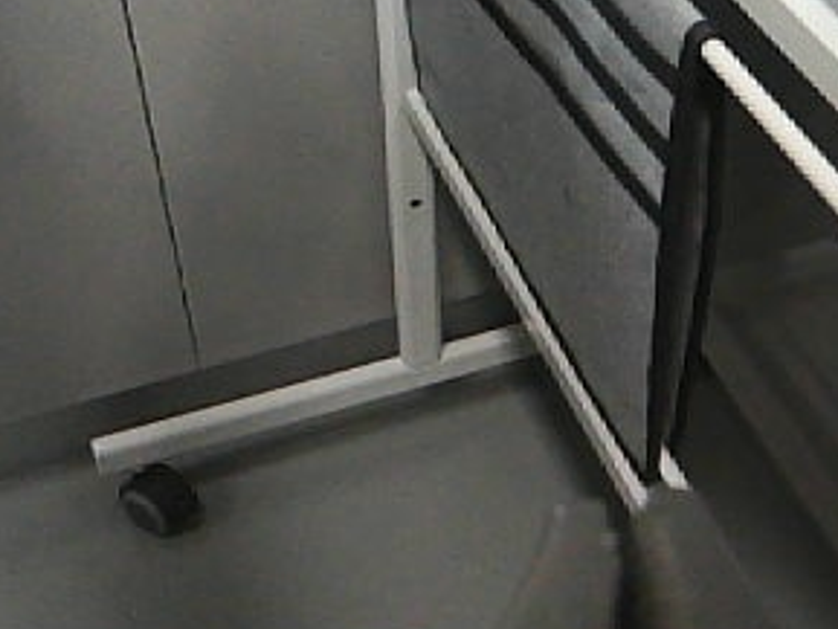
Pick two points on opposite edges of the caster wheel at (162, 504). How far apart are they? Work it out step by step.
True span ≈ 6.6 cm
Edges: (133, 475), (186, 528)
Apparent span = sqrt((186 - 133)^2 + (528 - 475)^2) = 75 px
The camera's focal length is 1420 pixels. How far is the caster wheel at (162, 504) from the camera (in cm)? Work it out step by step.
Distance from the camera = focal length * true span / apparent span = 1420 * 6.6 / 75 = 125.0 cm
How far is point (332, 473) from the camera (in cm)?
132.4
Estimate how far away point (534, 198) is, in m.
0.824
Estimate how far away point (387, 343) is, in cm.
131.6
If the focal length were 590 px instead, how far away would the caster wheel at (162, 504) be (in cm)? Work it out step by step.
Distance from the camera = focal length * true span / apparent span = 590 * 6.6 / 75 = 51.9 cm
